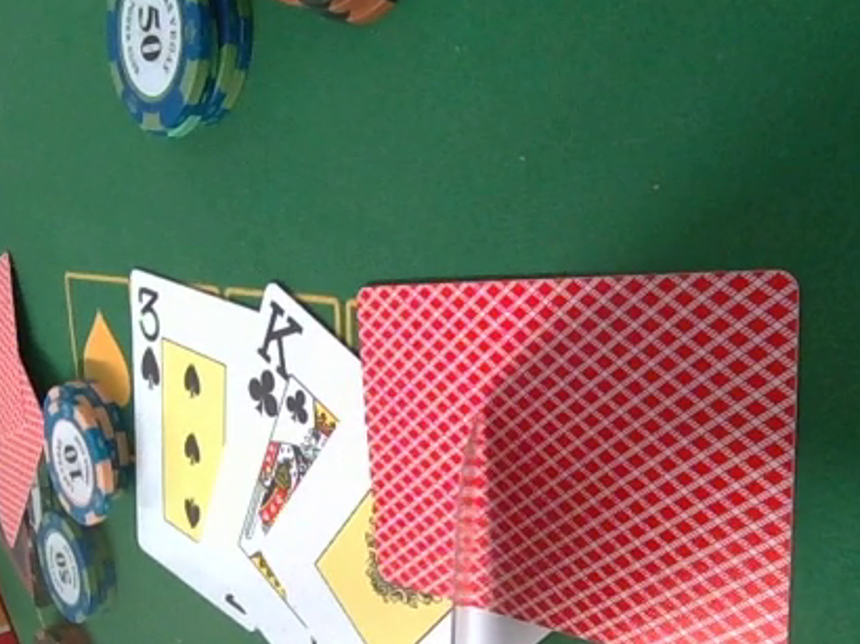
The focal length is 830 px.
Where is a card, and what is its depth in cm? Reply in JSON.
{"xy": [630, 399], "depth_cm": 13.1}
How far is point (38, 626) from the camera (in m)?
0.340
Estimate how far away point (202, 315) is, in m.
0.210
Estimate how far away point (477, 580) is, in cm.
16.2
